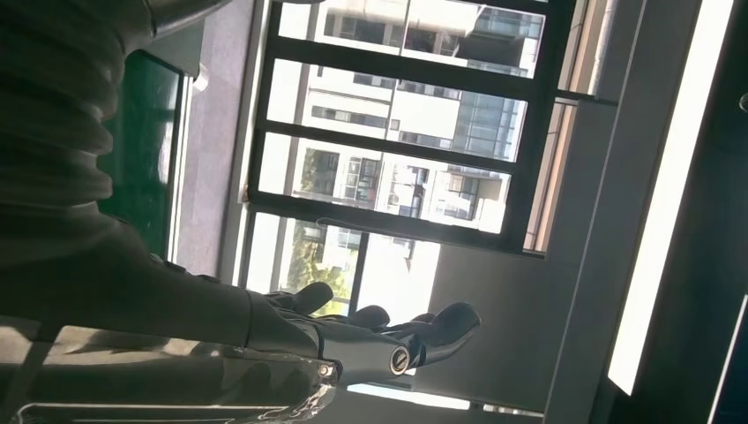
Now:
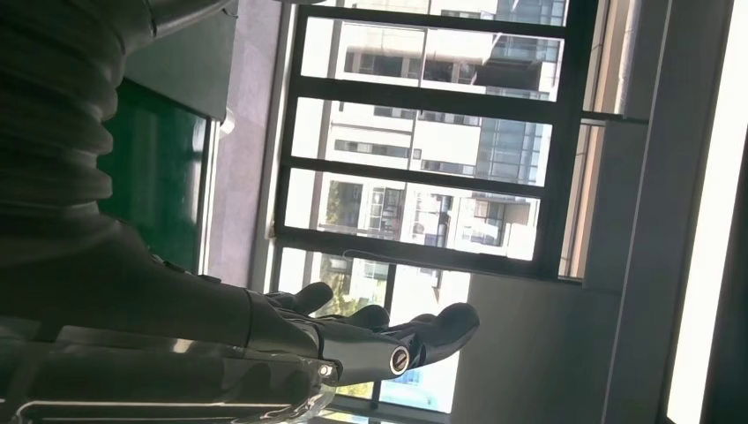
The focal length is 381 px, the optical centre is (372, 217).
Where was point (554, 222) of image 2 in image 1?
[522, 198]
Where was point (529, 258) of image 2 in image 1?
[498, 232]
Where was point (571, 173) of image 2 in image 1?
[542, 151]
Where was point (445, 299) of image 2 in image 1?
[416, 270]
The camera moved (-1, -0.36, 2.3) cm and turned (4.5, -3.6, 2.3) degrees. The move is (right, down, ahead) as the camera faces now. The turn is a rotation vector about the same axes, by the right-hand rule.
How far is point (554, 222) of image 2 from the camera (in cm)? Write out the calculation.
Same point in image 1: (522, 198)
Lens distortion: small
With the camera's turn undone = (522, 198) rotated by (-4.5, 3.6, -2.3) degrees = (550, 221)
Disparity in x = 550 - 554 = -4 px, too small to triangulate
Estimated depth ~ 249.5 cm
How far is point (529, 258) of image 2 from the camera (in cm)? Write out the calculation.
Same point in image 1: (498, 232)
Lens distortion: small
With the camera's turn undone = (498, 232) rotated by (-4.5, 3.6, -2.3) degrees = (527, 257)
Disparity in x = 527 - 529 = -2 px, too small to triangulate
Estimated depth ~ 251.5 cm
